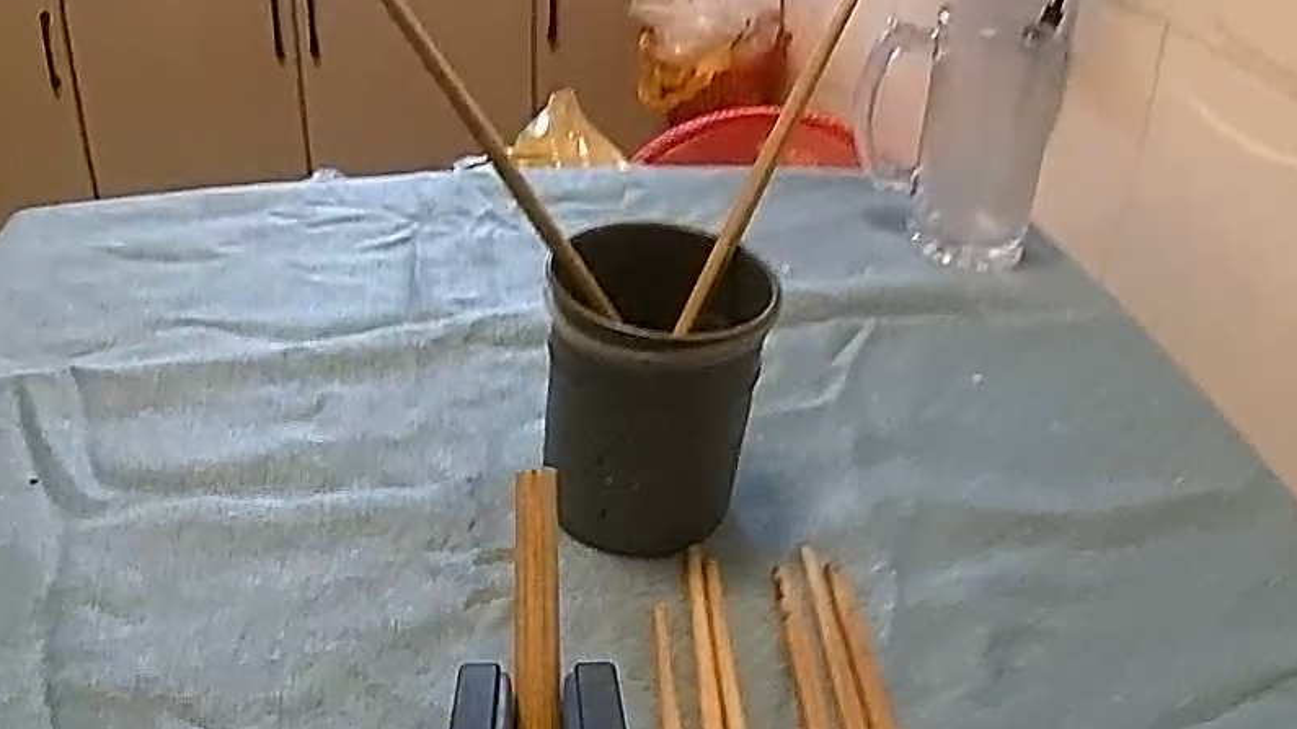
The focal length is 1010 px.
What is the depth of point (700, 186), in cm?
65.0
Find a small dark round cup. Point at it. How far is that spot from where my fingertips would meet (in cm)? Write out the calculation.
Where the fingertips would meet: at (537, 696), depth ~ 13.1 cm
Small dark round cup: at (648, 411), depth ~ 33.4 cm
Ahead = object depth - fingertip depth = 33.4 - 13.1 = 20.3 cm
Right of the fingertips ~ 3.7 cm
Down from the fingertips ~ -4.2 cm
Distance = sqrt(ahead**2 + right**2 + down**2) = sqrt(20.3**2 + 3.7**2 + (-4.2)**2) = 21.1 cm
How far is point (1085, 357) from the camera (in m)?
0.50
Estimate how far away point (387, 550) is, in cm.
37.6
